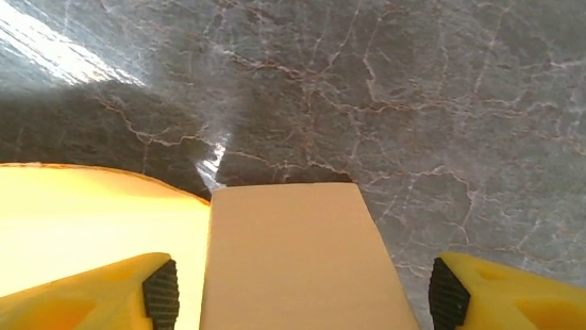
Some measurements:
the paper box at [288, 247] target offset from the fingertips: left 0.3 cm, up 0.3 cm and forward 0.4 cm
